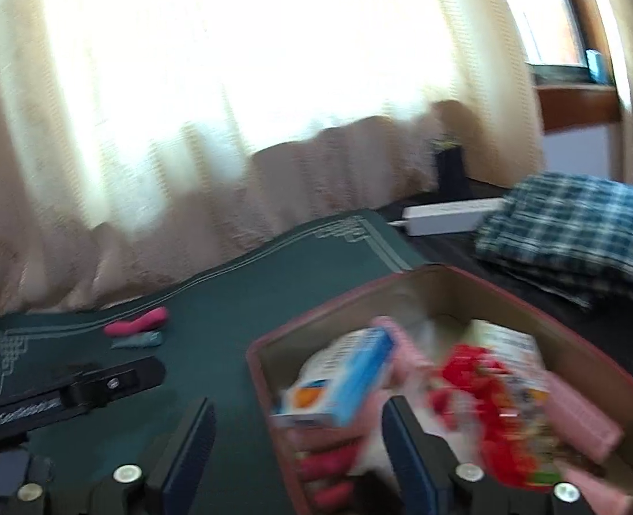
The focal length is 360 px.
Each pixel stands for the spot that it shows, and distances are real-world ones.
### How far would I have to move to get from point (203, 99) to point (444, 186) in a straight line?
Between point (203, 99) and point (444, 186), the distance is 39.3cm.

### How far does the camera sit from point (131, 336)?
In this image, the depth of point (131, 336) is roughly 43.9cm.

### Give the 3D distance separating point (169, 105) and point (42, 164).
Straight-line distance, point (169, 105) to point (42, 164): 22.0cm.

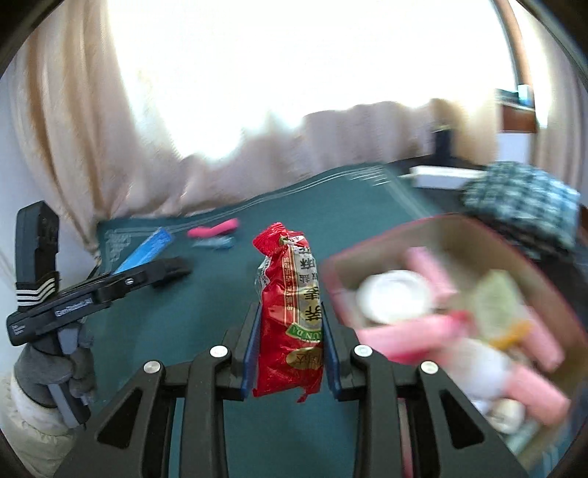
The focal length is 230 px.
### How far would I have to move to get from point (288, 125) to point (218, 361) in a straight line?
Between point (288, 125) and point (218, 361), the distance is 45.1cm.

### How far does the camera sit from point (420, 309)?
In this image, the depth of point (420, 309) is roughly 17.0cm.

### Give the 3D distance separating point (179, 332) and point (315, 107).
Straight-line distance, point (179, 332) to point (315, 107): 49.4cm.

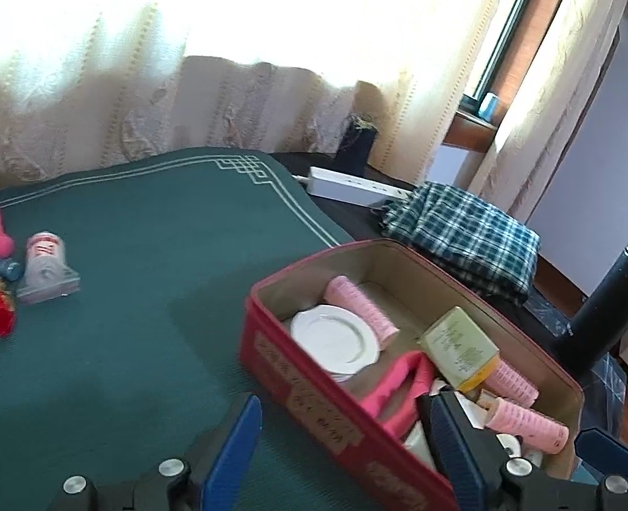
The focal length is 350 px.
### How far would I have to move to get from point (477, 374) to point (159, 37) in a straight line?
Between point (477, 374) and point (159, 37), the distance is 48.5cm.

### How far does the camera sit from point (380, 107)?
In this image, the depth of point (380, 107) is roughly 65.8cm.

### Give the 3D distance separating point (215, 478) and point (355, 482).
Straight-line distance, point (215, 478) to point (355, 482): 15.6cm.

